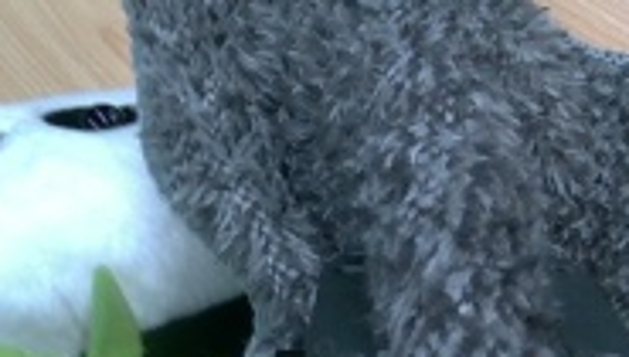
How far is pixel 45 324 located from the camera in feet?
0.466

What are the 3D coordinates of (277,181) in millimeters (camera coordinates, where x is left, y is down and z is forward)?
(5, 1, 101)

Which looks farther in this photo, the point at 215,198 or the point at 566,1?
the point at 566,1

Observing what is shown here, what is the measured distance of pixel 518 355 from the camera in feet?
0.233

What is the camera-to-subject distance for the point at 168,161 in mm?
105

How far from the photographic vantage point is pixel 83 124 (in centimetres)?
17.6

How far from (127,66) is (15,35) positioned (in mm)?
65

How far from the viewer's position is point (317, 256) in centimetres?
9.5

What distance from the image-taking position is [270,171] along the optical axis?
0.102 meters

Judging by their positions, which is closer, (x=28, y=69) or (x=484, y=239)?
(x=484, y=239)

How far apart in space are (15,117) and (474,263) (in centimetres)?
13.6

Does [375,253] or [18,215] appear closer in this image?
[375,253]

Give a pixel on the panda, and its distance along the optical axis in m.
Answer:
(25, 219), 0.147 m

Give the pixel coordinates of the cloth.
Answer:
[484,117]

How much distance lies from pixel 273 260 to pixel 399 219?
0.057ft

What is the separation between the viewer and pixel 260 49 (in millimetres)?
116

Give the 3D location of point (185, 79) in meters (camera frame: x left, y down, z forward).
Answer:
(0.018, -0.014, 0.113)

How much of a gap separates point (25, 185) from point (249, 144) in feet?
0.225

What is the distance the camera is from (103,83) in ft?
1.115
